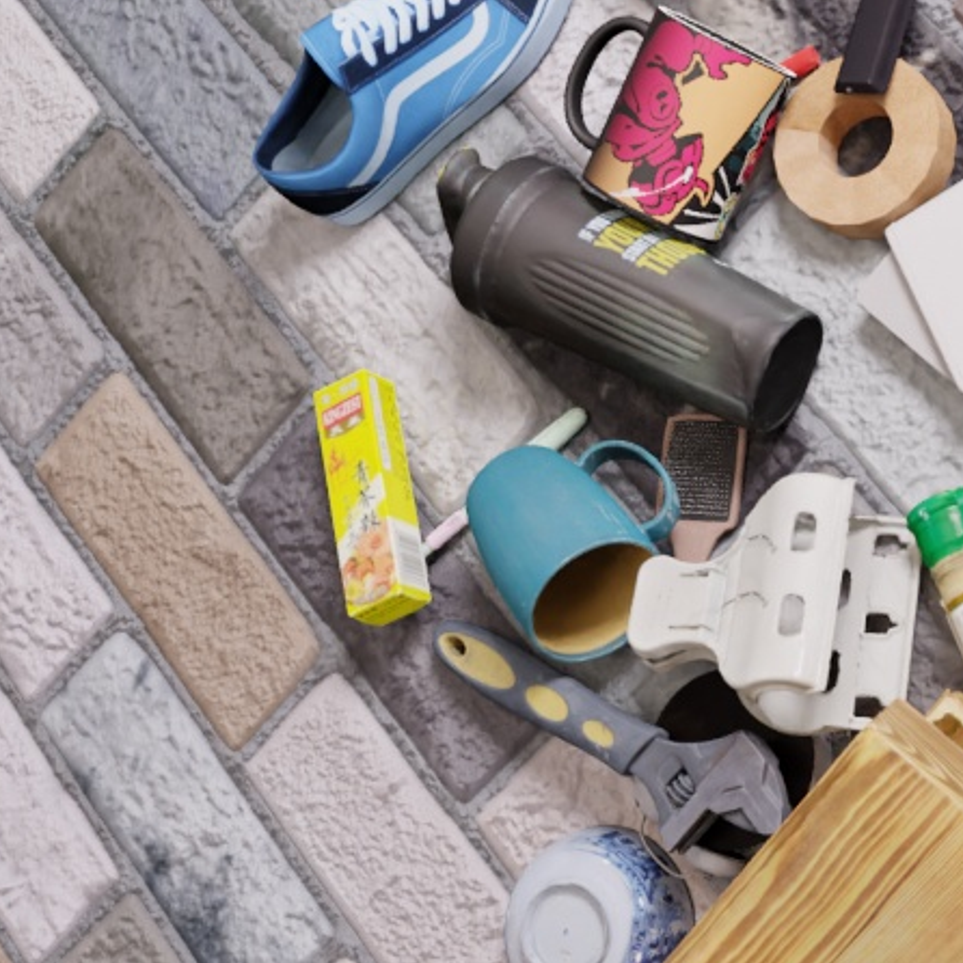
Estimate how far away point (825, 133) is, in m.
1.042
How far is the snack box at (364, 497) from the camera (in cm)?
114.7
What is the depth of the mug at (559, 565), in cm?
107.3
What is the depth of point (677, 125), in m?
1.026
